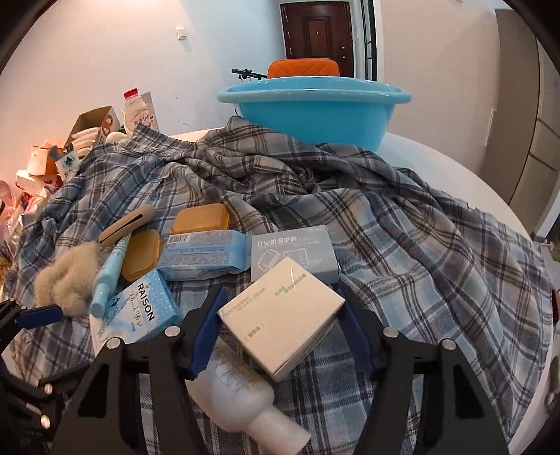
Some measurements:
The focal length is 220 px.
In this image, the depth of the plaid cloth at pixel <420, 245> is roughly 17.2 cm.
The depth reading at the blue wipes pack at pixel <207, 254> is 17.0 cm.
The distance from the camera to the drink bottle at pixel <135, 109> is 39.3 cm.
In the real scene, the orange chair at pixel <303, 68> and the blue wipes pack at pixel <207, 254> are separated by 101.8 cm, point to point.
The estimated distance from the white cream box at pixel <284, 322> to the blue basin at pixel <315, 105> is 20.4 cm.
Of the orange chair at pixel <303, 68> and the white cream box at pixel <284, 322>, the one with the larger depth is the orange chair.
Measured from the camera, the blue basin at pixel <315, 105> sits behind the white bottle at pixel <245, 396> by 11.4 cm.
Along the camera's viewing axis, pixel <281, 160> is 22.6 cm out.
